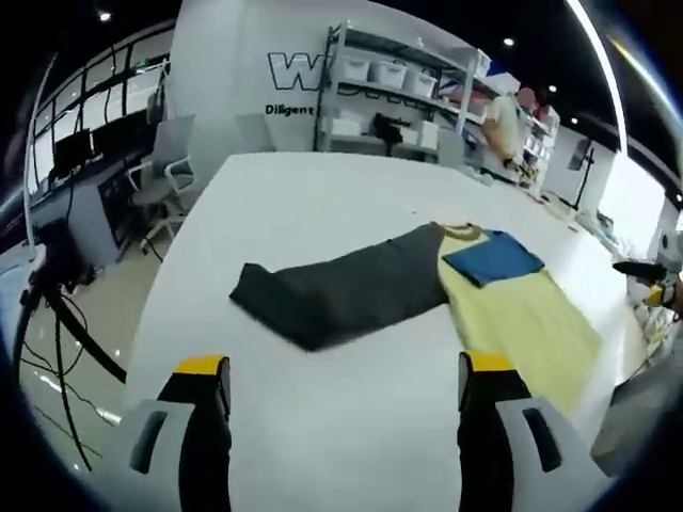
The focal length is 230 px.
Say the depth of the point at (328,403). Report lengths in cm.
roughly 16.1 cm
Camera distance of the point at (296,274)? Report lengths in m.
roughly 0.270 m
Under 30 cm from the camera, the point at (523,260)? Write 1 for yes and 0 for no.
0
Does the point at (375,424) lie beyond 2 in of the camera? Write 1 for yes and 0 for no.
1
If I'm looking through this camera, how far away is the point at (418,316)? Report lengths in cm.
roughly 25.2 cm
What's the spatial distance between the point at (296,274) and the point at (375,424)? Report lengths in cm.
roughly 18.8 cm
